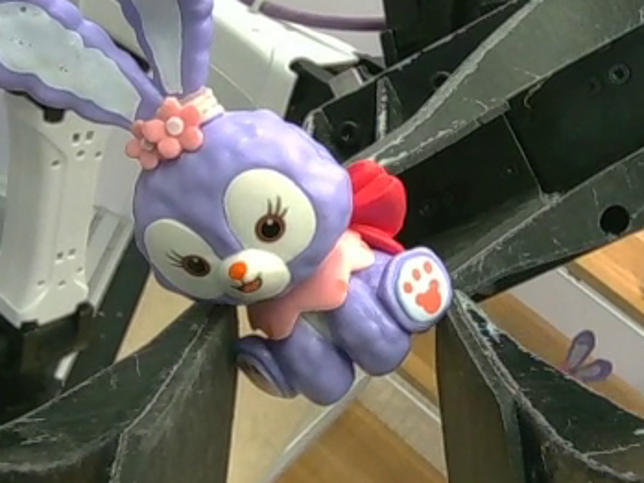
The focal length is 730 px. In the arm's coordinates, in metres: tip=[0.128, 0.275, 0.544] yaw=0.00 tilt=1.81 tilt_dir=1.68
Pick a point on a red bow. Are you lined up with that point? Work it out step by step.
Red bow: pixel (377, 194)
Spot straight below the gripper: (338, 303)
Error right in the image ≈ -0.005 m (measured parallel to the ground, though from here the point appears right of the landing spot)
Error up in the image ≈ -0.004 m
Image right, in the arm's axes = (cos(yaw), sin(yaw)) = (cos(0.00), sin(0.00)) = (1.000, 0.000)
Image up, in the arm's axes = (-sin(yaw), cos(yaw)) = (0.000, 1.000)
Move = error right × image right + error up × image up = -0.005 × (1.000, 0.000) + (-0.004) × (0.000, 1.000) = (-0.005, -0.004) m
Target = tip + move = (0.128, 0.275) + (-0.005, -0.004) = (0.123, 0.271) m
Distance to move = √((-0.005)² + (-0.004)²) = 0.006 m
Lined up (within 0.02 m)? 0.006 < 0.02, so yes
